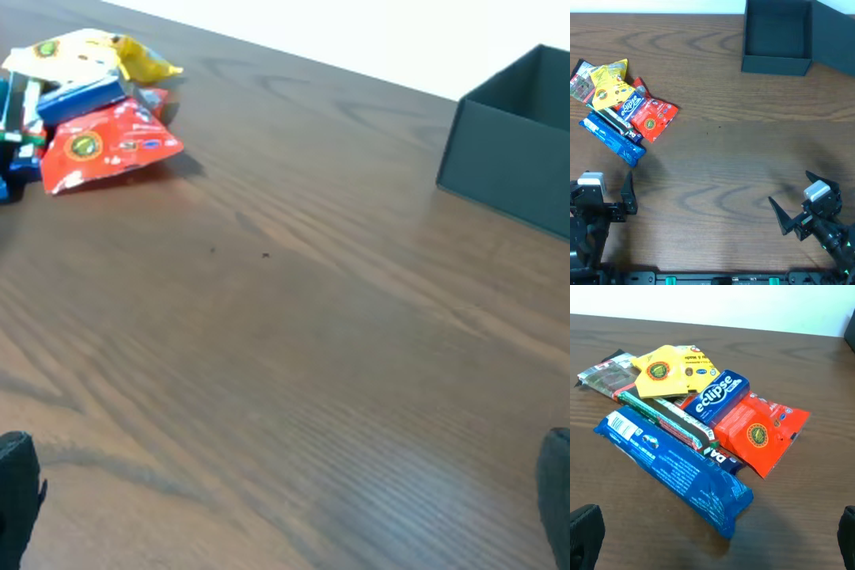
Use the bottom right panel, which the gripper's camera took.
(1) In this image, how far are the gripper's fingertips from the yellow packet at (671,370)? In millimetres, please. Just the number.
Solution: 243
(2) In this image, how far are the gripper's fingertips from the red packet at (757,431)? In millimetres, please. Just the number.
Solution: 206
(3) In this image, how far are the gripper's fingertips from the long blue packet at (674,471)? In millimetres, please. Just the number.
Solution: 147
